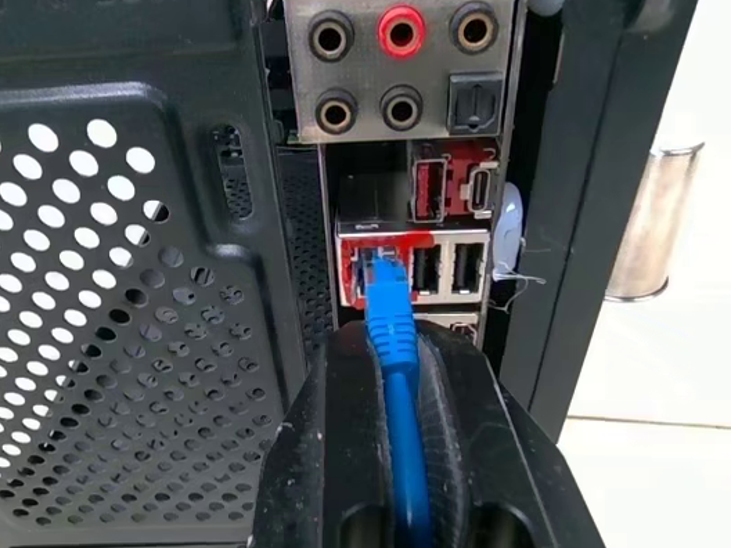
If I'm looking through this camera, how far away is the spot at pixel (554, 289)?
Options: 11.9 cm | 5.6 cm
11.9 cm

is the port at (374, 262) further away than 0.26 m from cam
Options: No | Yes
No

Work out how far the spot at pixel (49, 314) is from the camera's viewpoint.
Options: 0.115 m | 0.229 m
0.115 m

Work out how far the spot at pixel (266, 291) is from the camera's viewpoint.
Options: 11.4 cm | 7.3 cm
11.4 cm

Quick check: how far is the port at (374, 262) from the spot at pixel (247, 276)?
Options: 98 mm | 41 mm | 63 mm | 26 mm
26 mm

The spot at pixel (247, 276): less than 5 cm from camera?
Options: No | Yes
No

